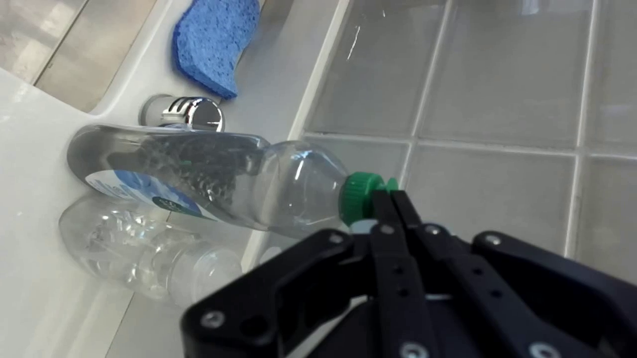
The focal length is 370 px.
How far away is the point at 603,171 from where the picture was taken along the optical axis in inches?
8.31

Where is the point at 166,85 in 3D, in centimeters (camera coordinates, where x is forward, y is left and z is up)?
(31.7, 13.4, 8.2)

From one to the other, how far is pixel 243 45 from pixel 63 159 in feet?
0.63

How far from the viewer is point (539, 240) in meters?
0.21

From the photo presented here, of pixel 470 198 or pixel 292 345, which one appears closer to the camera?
pixel 292 345

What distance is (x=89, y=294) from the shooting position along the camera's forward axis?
28.4cm

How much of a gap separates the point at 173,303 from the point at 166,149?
0.09 meters

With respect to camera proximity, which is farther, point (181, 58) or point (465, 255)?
point (181, 58)

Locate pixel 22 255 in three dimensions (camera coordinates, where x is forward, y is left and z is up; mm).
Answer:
(243, 199, -50)

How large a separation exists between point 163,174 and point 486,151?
0.21 meters

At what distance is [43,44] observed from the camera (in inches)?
14.97

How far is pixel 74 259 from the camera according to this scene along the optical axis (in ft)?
0.87

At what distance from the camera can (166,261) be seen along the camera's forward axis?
22.4 centimetres

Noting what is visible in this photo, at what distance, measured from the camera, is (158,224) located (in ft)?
0.83

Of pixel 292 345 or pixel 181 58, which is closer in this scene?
pixel 292 345

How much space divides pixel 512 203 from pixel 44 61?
1.501 feet

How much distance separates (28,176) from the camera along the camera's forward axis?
0.789 feet

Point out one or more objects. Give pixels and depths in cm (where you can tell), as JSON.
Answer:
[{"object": "blue sponge", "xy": [213, 44], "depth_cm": 33.3}, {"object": "clear pump bottle", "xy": [144, 253]}, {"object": "chrome cylinder", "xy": [206, 115], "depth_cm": 29.4}]
